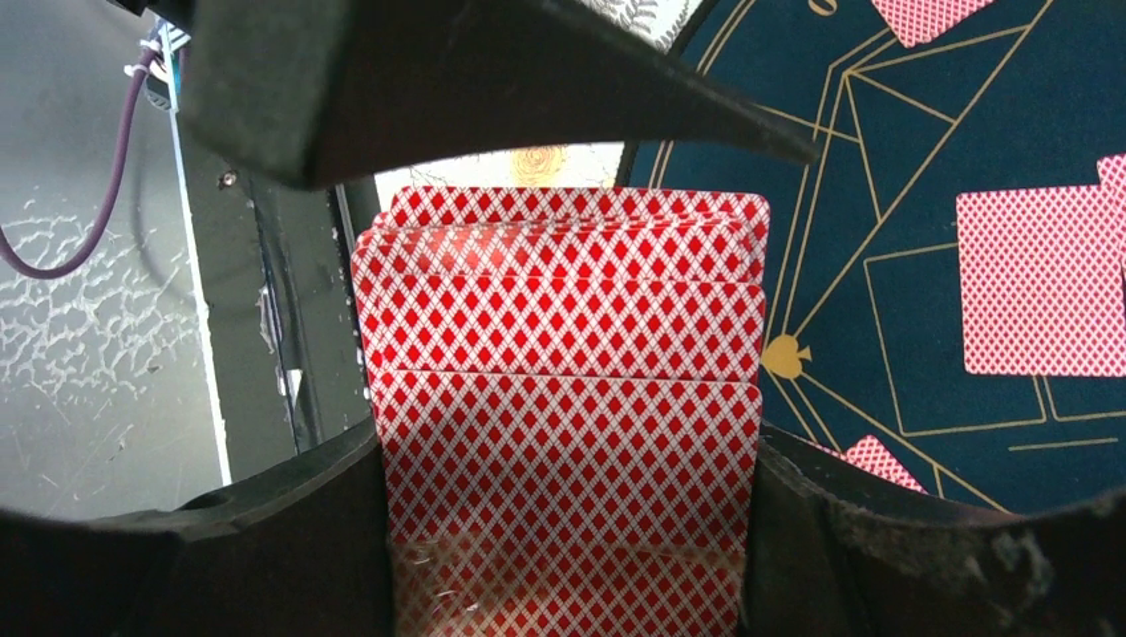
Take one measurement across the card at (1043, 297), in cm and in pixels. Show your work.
Physical size ~ 8.9 cm
Endpoints: (1038, 188), (1047, 375)
Size in the image = sqrt((1047 - 1038)**2 + (375 - 188)**2) = 187 px
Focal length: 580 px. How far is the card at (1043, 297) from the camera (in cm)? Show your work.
Depth = focal length * physical size / size in the image = 580 * 8.9 / 187 = 27.6 cm
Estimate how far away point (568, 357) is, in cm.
9.3
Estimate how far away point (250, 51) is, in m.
0.04
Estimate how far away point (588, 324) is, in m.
0.09
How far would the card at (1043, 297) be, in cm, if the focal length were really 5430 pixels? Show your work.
Depth = focal length * physical size / size in the image = 5430 * 8.9 / 187 = 258.4 cm
